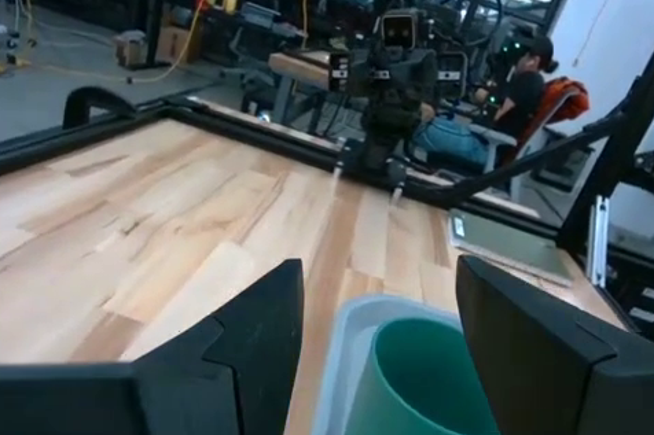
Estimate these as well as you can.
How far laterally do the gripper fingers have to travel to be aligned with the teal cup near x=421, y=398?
Right 3.7 cm
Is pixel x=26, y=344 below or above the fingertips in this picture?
Below
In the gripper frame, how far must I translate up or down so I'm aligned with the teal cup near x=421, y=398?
Down 14.1 cm
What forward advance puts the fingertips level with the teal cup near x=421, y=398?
10.5 cm
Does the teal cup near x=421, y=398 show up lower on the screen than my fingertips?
Yes
